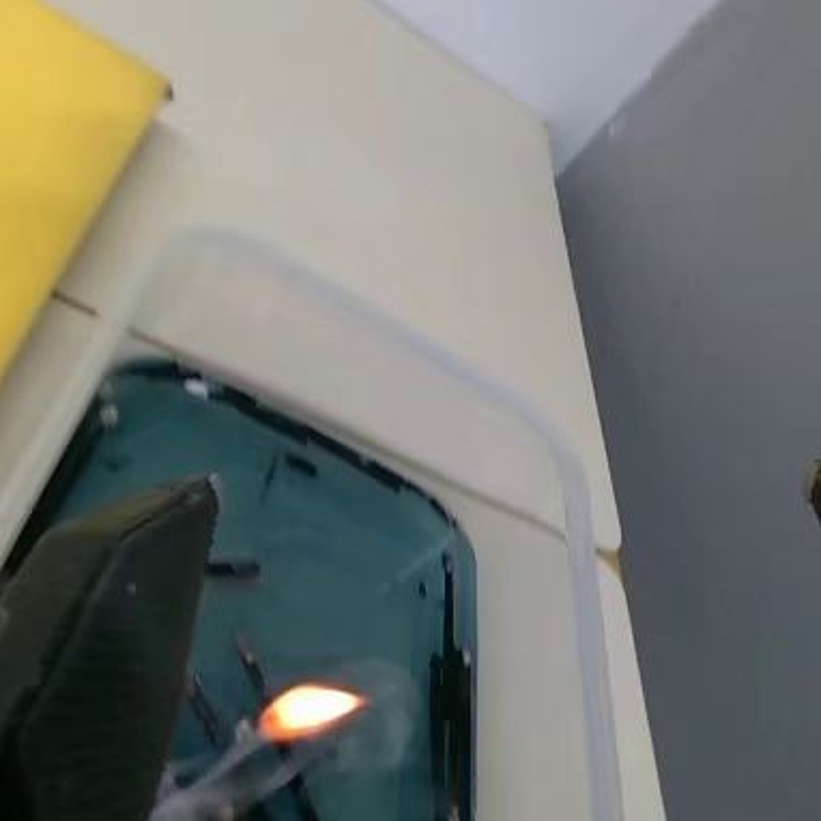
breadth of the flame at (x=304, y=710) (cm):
1.5
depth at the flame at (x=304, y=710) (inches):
9.7
